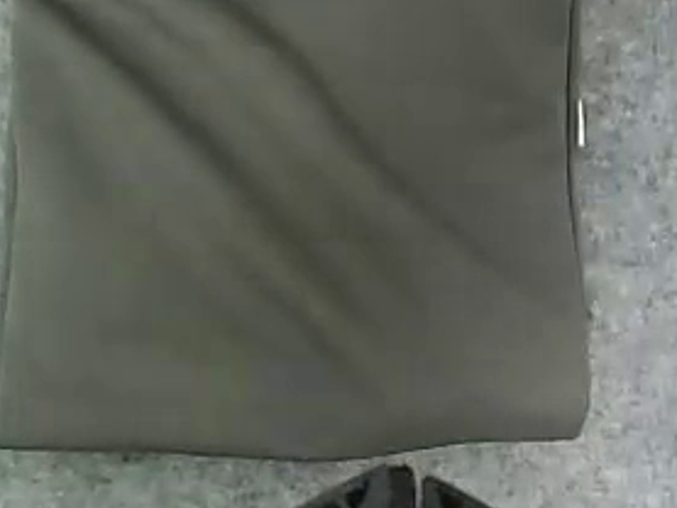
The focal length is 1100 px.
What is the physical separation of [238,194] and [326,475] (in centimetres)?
8.2

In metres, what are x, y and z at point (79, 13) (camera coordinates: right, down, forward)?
(-0.065, -0.061, 0.297)

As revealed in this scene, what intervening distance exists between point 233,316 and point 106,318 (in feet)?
0.103

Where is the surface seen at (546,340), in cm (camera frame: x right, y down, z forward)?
(5.5, 2.3, 29.0)

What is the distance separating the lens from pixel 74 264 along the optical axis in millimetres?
289

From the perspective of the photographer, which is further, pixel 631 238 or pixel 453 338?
pixel 631 238

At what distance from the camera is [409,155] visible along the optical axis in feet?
0.969

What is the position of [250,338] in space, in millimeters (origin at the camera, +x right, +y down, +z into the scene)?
(-23, 22, 294)

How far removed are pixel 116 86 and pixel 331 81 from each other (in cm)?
5.4

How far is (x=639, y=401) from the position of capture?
0.325 meters

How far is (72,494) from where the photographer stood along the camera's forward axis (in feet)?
0.985

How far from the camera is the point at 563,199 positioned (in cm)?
29.5

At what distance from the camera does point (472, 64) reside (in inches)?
11.78

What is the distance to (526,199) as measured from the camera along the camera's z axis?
0.964ft

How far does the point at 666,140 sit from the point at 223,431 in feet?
0.522

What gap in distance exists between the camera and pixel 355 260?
11.57 inches

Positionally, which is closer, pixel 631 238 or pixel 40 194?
pixel 40 194

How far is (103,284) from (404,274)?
3.00 inches

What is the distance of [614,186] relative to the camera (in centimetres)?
33.0

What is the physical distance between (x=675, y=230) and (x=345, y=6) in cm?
12.1
